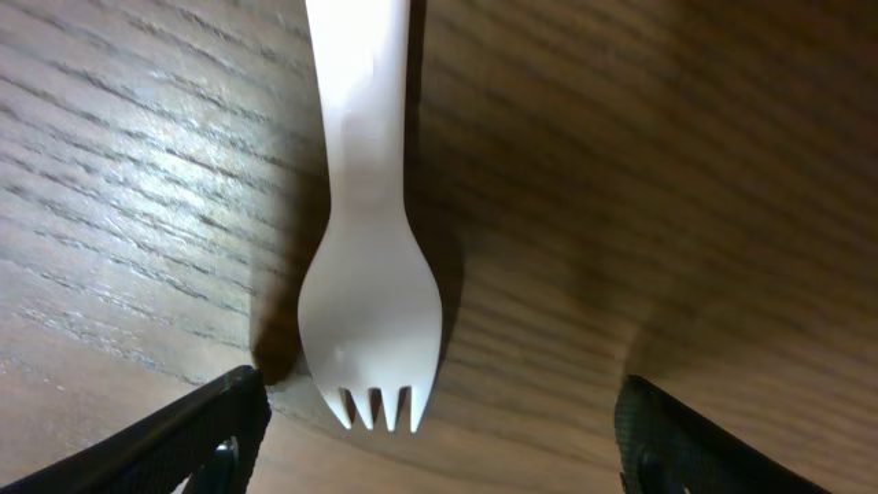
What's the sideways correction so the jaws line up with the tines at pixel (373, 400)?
Left: 1.3 centimeters
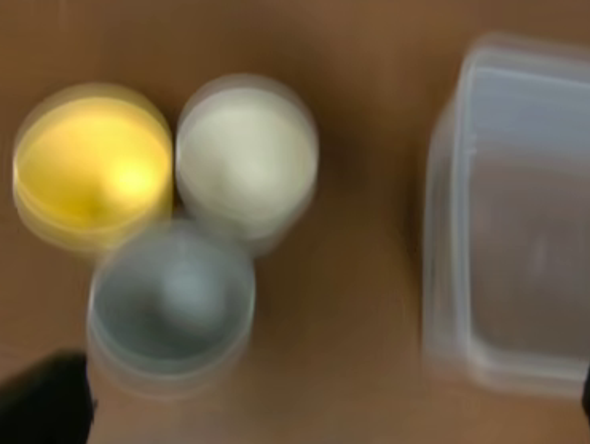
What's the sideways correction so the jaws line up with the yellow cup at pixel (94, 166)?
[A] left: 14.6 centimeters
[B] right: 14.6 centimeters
[A]
